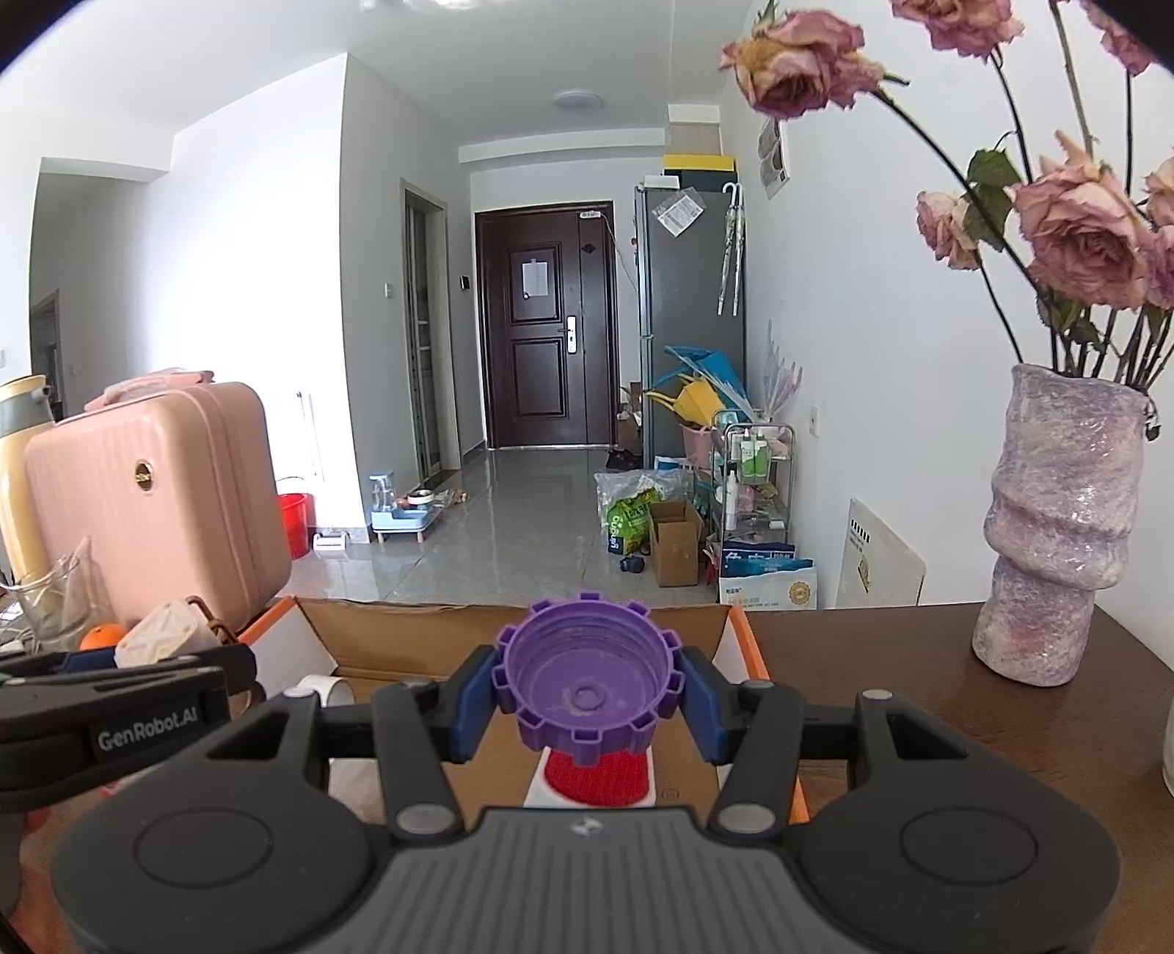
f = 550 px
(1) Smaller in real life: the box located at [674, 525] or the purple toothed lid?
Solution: the purple toothed lid
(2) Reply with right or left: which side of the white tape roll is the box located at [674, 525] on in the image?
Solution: right
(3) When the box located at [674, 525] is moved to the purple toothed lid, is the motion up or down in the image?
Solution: down
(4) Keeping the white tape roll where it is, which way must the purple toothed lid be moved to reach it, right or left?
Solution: left
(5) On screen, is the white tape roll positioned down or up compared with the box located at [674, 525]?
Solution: down
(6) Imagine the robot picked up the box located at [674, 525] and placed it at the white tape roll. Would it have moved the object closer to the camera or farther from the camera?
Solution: closer
